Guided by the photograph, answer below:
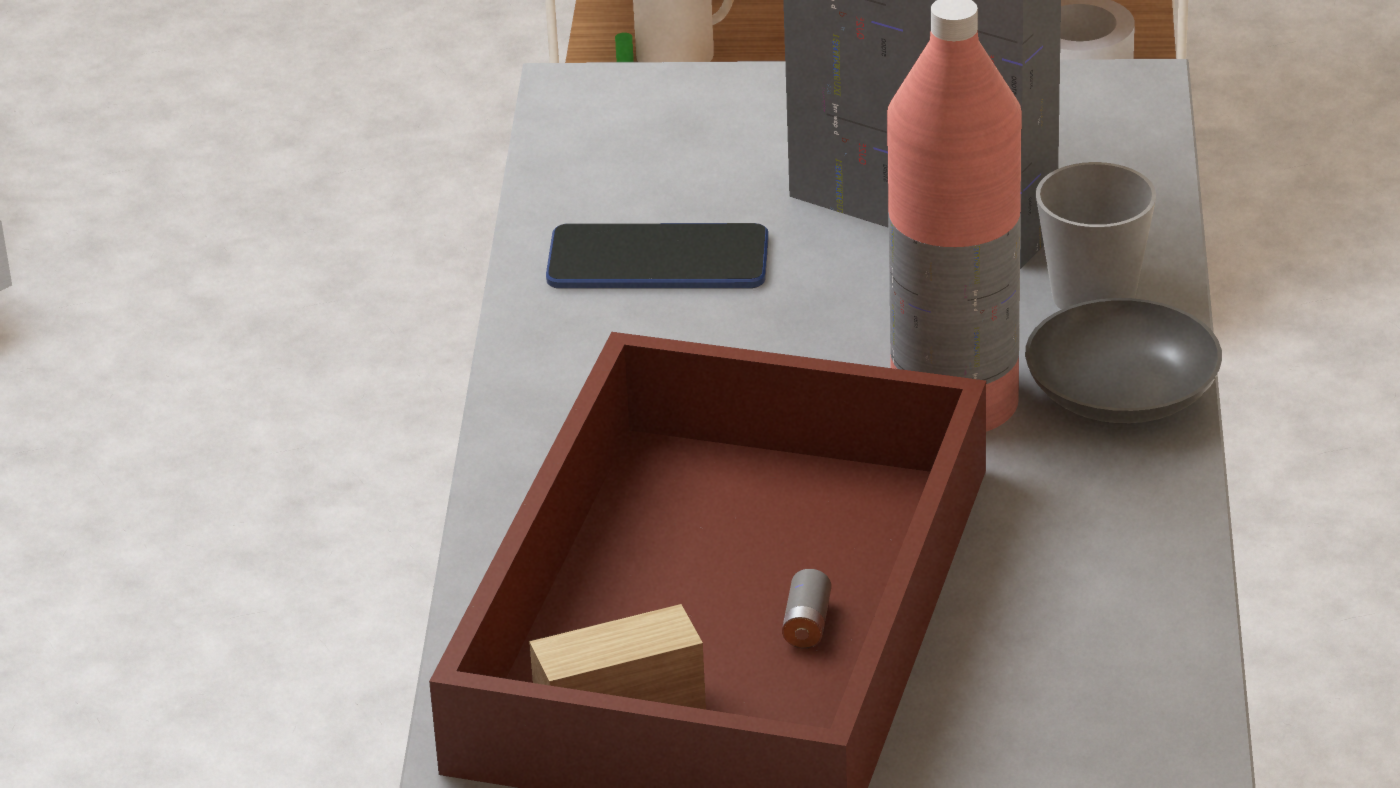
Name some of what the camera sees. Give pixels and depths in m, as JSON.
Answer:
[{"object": "battery", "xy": [806, 608], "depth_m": 2.522}, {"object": "block", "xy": [628, 659], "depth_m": 2.436}]

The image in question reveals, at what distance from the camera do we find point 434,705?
2416mm

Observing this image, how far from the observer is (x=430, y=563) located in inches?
157.81

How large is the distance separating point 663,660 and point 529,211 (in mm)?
610

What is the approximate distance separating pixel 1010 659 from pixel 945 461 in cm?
13.9

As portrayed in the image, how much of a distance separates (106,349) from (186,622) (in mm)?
500

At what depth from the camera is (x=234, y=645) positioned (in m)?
3.914

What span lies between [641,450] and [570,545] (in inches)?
4.56

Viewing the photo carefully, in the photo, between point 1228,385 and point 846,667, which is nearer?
point 846,667

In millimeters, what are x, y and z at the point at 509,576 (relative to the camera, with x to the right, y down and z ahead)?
(-120, 115, 2496)

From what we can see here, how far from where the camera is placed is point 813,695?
2.492 meters

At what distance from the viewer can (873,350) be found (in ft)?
9.188

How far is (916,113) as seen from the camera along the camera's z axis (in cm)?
258.6

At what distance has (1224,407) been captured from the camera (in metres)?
4.172

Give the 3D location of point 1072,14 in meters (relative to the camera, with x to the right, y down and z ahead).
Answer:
(0.387, -0.394, 4.131)

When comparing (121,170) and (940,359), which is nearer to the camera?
(940,359)

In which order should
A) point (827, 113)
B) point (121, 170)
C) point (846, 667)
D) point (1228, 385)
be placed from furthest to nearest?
point (121, 170)
point (1228, 385)
point (827, 113)
point (846, 667)

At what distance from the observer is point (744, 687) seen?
2501mm
